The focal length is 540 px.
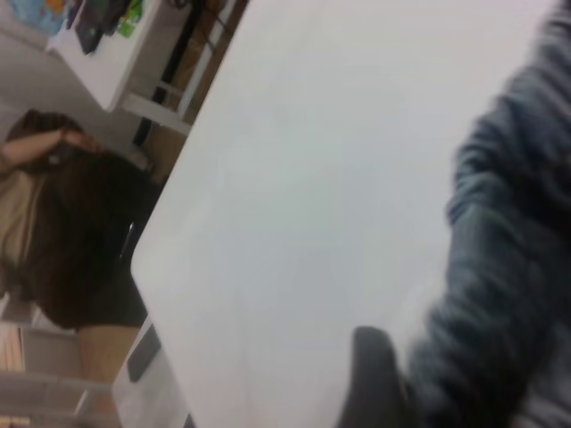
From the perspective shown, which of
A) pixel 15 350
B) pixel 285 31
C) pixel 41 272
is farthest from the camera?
pixel 15 350

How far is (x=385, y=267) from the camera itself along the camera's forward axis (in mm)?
339

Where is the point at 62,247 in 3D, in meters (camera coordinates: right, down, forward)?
(-0.654, 0.086, 1.641)

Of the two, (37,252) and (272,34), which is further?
(37,252)

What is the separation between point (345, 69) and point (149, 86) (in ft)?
8.215

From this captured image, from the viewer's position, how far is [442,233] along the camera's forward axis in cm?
31.3

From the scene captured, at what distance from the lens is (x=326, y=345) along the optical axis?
14.24 inches

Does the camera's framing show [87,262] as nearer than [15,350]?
Yes

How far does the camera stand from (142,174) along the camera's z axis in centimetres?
177.8

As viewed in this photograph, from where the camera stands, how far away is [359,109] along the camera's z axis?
1.322 feet

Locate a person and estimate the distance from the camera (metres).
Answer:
[62, 223], 1.653 metres

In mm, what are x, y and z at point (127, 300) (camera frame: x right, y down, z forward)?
(-488, 258, 1729)

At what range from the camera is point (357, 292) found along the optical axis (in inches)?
13.90

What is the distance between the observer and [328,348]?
14.15 inches

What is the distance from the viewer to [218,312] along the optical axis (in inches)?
18.91

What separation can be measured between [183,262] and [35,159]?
71.88 inches

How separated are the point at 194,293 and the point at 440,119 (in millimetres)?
290

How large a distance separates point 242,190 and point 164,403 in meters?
0.678
